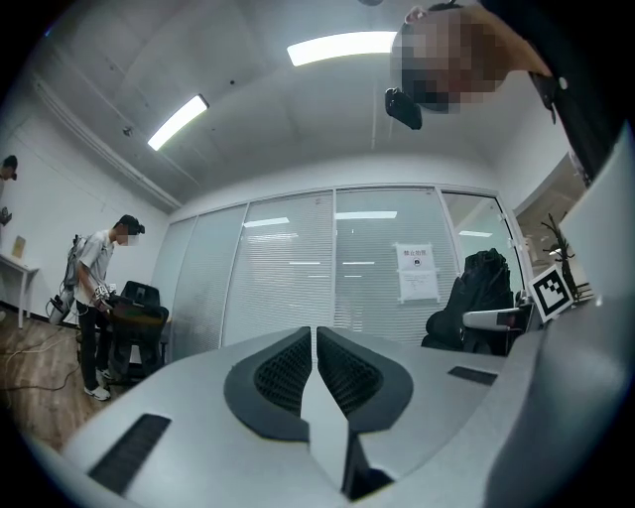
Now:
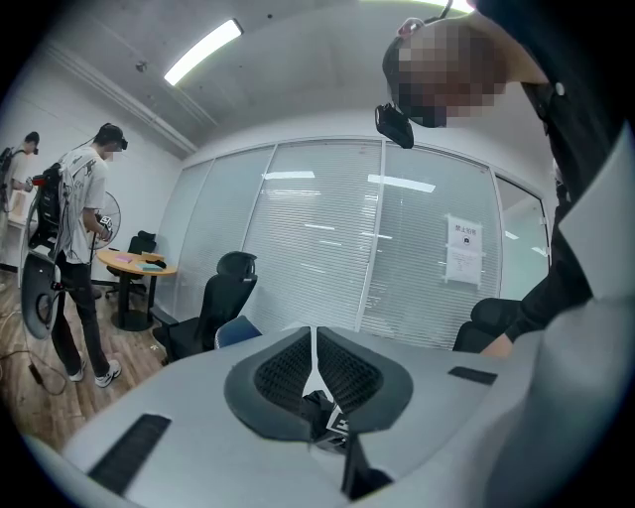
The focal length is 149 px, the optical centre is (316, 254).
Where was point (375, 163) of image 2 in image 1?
[329, 208]
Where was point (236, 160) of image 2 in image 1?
[217, 216]
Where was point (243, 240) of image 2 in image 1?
[227, 288]
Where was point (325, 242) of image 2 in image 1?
[294, 283]
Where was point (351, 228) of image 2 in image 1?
[314, 269]
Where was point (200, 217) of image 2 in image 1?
[189, 269]
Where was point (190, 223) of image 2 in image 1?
[181, 275]
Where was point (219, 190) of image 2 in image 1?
[204, 244]
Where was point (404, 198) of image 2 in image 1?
[355, 235]
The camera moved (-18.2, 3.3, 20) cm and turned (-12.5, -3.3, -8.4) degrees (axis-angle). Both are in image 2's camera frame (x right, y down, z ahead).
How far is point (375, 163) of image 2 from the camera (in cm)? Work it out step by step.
In image 1: (329, 208)
Lens distortion: too large to triangulate
Depth by eye ≈ 98.7 cm
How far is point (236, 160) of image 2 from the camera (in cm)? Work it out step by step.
In image 1: (217, 216)
Lens distortion: too large to triangulate
Depth by eye ≈ 138.6 cm
